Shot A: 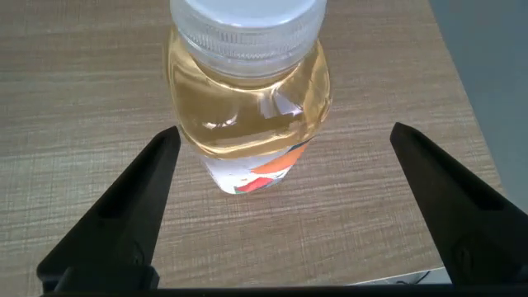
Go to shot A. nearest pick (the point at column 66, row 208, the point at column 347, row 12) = The point at column 66, row 208.
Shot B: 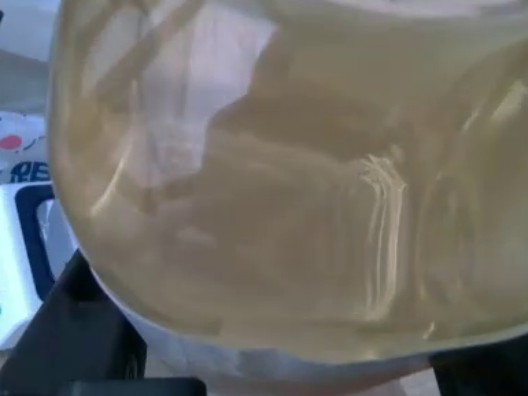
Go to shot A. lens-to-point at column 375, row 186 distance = 226 mm.
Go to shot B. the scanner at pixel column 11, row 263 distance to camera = 257 mm.
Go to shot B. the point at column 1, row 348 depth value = 254 mm.
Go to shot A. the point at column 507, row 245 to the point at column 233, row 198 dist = 173 mm.
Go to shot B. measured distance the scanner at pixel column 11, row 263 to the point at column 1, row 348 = 50 mm.
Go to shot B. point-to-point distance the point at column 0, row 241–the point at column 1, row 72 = 194 mm.
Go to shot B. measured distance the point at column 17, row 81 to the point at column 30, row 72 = 17 mm.
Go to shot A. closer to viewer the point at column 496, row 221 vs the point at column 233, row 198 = The point at column 496, row 221.
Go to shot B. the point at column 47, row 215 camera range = 275 mm.
